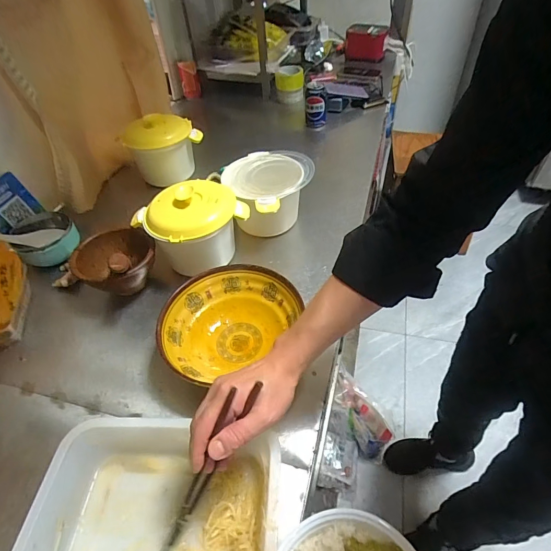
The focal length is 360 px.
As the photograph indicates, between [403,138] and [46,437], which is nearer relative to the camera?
[46,437]

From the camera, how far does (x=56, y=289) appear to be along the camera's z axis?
0.74 meters

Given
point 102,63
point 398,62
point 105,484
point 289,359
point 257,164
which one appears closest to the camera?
point 289,359

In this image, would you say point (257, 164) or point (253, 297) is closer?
point (253, 297)

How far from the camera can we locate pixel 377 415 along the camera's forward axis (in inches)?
45.28

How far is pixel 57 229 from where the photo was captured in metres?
0.84

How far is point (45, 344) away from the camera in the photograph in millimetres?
662

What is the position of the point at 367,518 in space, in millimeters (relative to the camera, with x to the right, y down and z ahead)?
(100, 264, 382)

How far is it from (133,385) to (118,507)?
0.19m

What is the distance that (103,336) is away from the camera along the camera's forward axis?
66.3 centimetres

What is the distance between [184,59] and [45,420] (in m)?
1.29

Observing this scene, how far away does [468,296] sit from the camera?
1554 mm

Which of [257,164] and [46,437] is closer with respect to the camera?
[46,437]

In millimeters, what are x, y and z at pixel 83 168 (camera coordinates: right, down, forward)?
(-545, -303, 1056)

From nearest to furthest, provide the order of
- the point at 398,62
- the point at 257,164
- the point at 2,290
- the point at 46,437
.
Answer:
the point at 46,437, the point at 2,290, the point at 257,164, the point at 398,62

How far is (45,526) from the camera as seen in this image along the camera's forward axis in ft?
1.42

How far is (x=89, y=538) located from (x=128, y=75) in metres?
1.19

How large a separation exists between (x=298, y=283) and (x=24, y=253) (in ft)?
1.84

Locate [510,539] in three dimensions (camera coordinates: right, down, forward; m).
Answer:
(0.486, 0.546, 0.718)

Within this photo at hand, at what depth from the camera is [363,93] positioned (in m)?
1.28

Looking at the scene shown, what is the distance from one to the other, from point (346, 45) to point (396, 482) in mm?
1716

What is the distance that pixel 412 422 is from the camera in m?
1.26

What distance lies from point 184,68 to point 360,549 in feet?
4.97
